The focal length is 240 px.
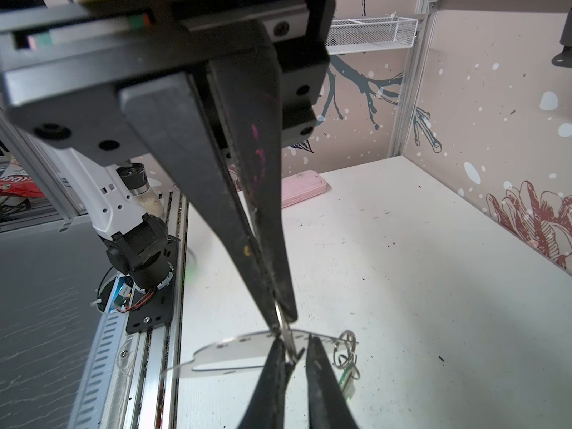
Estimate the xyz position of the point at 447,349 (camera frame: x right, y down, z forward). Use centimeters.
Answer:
(24.7, 19.4, 36.0)

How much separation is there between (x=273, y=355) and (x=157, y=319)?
43.3cm

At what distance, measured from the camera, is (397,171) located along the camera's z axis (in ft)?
2.421

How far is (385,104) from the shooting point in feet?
2.517

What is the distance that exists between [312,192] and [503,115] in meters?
0.472

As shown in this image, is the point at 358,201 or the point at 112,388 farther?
the point at 358,201

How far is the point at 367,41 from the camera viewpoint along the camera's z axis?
600 millimetres

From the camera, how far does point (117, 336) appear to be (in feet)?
1.384

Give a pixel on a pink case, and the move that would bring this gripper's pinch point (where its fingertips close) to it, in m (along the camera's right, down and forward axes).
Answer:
(303, 187), offset (0.047, -0.117, 0.565)

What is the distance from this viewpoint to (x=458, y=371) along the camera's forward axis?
33.8cm

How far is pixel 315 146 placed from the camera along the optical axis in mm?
788

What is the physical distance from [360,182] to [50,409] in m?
0.738

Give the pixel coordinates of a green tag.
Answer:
(343, 378)

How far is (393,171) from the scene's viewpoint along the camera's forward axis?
0.740 m

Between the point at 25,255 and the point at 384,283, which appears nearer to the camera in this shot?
the point at 384,283

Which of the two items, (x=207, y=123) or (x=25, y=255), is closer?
(x=207, y=123)

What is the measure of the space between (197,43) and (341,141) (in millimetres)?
788

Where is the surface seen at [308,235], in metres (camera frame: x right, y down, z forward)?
(0.055, 0.047, 0.563)

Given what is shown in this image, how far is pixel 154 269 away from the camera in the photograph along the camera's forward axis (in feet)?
1.471
